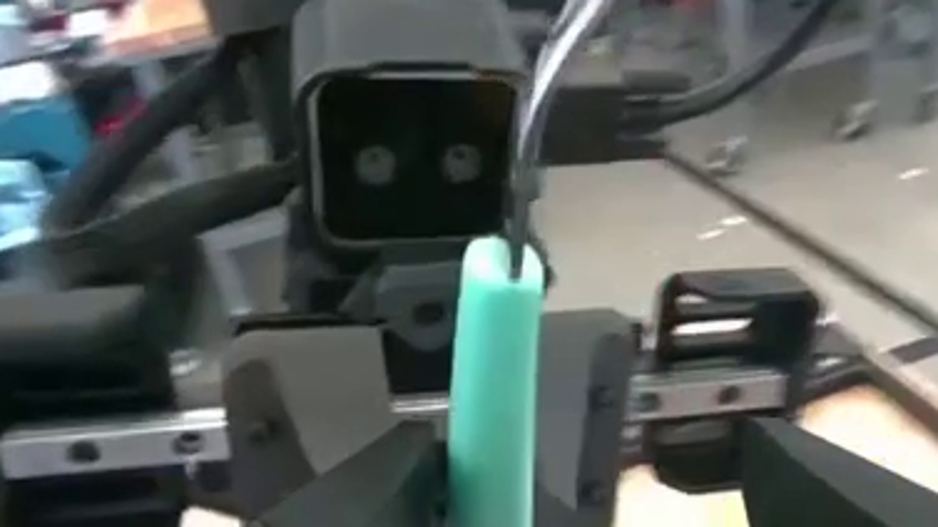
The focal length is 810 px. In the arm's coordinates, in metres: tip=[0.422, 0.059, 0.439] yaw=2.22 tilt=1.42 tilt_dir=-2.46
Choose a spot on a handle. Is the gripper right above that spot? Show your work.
Handle: pixel (496, 481)
Spot straight below the gripper: (589, 450)
Error right in the image ≈ -0.012 m
Error up in the image ≈ -0.008 m
Image right, in the arm's axes = (cos(yaw), sin(yaw)) = (cos(2.22), sin(2.22)) = (-0.605, 0.797)
Image up, in the arm's axes = (-sin(yaw), cos(yaw)) = (-0.797, -0.605)
Move = error right × image right + error up × image up = -0.012 × (-0.605, 0.797) + (-0.008) × (-0.797, -0.605) = (0.014, -0.005) m
Goal = tip + move = (0.422, 0.059) + (0.014, -0.005) = (0.436, 0.054) m
Distance to move = √(0.014² + (-0.005)²) = 0.015 m
Lined up (within 0.02 m)? 0.015 < 0.02, so yes
